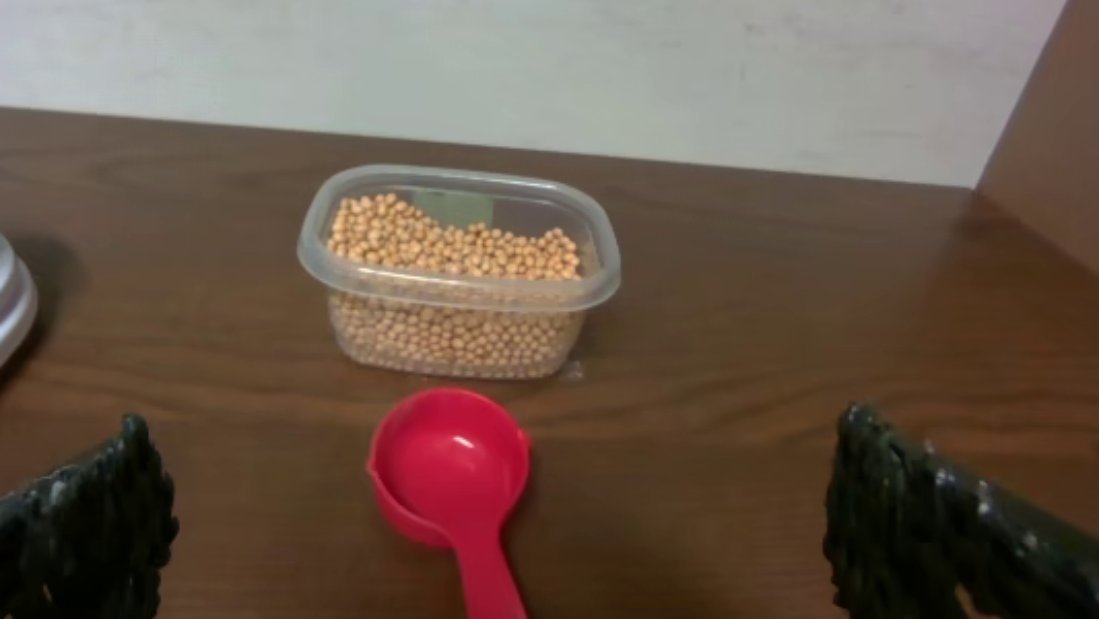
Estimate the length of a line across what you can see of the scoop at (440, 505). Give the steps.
True size ≈ 5.1 cm
Opposite edges: (379, 505), (511, 507)
Size in the image = √((511 - 379)² + (507 - 505)²) = 132 px
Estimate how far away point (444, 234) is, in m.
0.38
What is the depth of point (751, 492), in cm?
30.5
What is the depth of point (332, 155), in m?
0.57
